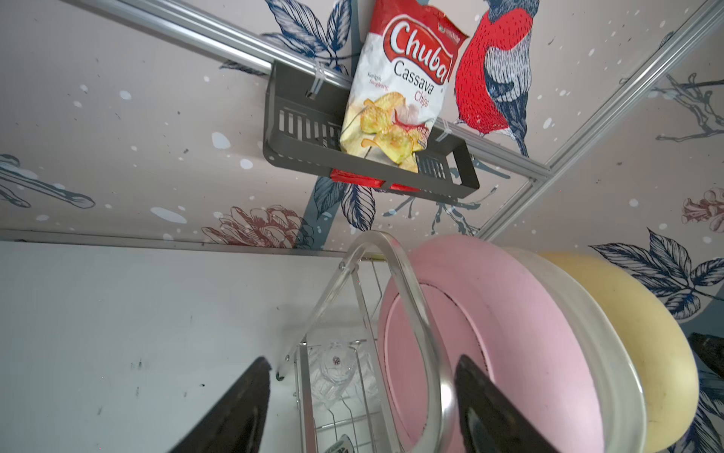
From this vantage point, how far off is point (600, 158)?
67.4 centimetres

Camera distance of point (188, 100)?
41.0 centimetres

Depth estimate for point (431, 220), please.
82.8 centimetres

Please report the distance between the lens and point (271, 376).
46.9 centimetres

At what distance from the camera does point (485, 37) appear?
47.6 centimetres

